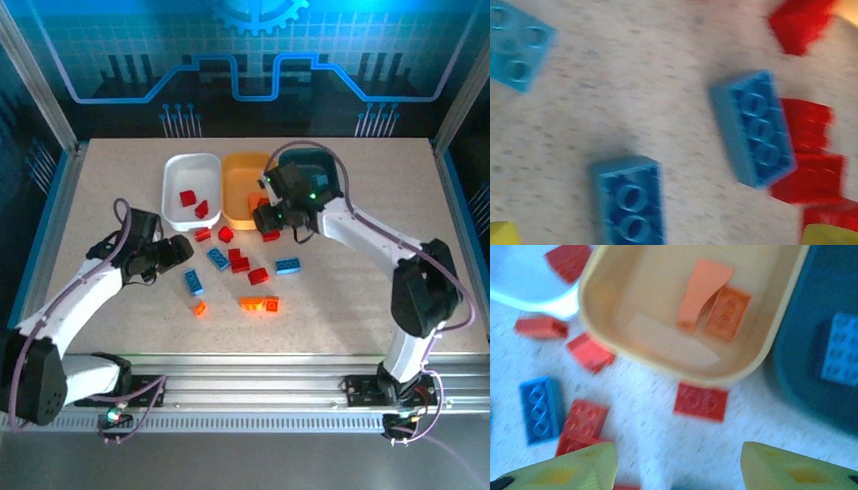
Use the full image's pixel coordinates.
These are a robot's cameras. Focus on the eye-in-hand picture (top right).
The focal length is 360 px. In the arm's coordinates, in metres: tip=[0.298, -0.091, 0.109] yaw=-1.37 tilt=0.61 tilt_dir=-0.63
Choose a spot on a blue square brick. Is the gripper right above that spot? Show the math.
Blue square brick: pixel (506, 54)
Going straight down, the gripper lands at: (572, 165)
Offset right in the picture ≈ -0.031 m
Offset up in the picture ≈ 0.053 m
Picture right, in the arm's axes = (cos(yaw), sin(yaw)) = (cos(-1.37), sin(-1.37)) = (0.199, -0.980)
Picture up, in the arm's axes = (-sin(yaw), cos(yaw)) = (0.980, 0.199)
Move = offset right × picture right + offset up × picture up = -0.031 × (0.199, -0.980) + 0.053 × (0.980, 0.199) = (0.046, 0.041) m
Target = tip + move = (0.298, -0.091) + (0.046, 0.041) = (0.344, -0.050) m
Length of the move = √(0.046² + 0.041²) = 0.062 m
Lined up (within 0.02 m)? 0.062 ≥ 0.02, so no
